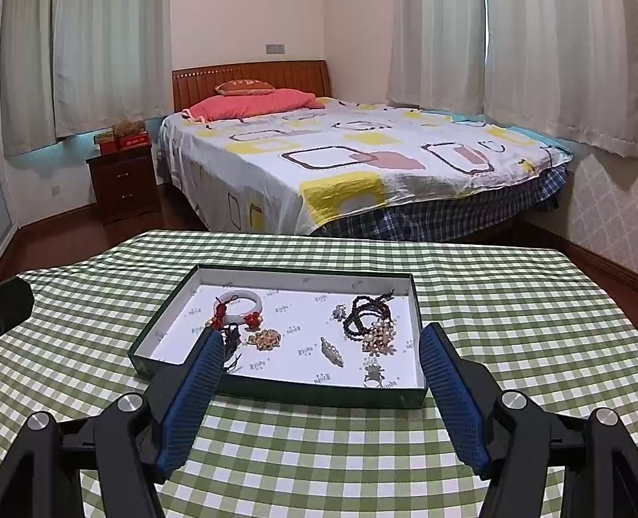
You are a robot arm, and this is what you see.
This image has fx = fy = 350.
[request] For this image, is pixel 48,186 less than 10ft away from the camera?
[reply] Yes
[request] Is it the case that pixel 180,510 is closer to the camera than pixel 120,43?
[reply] Yes
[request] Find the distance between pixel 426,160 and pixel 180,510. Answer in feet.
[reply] 3.4
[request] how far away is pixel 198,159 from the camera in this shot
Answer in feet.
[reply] 4.6
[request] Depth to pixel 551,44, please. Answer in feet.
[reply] 3.7
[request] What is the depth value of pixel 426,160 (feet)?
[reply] 3.3
